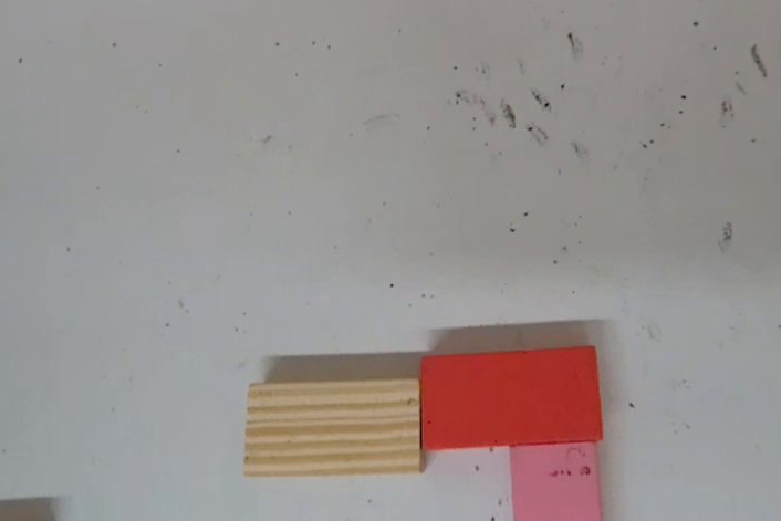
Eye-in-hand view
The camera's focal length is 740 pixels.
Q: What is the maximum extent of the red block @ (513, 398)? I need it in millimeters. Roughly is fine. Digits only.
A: 61
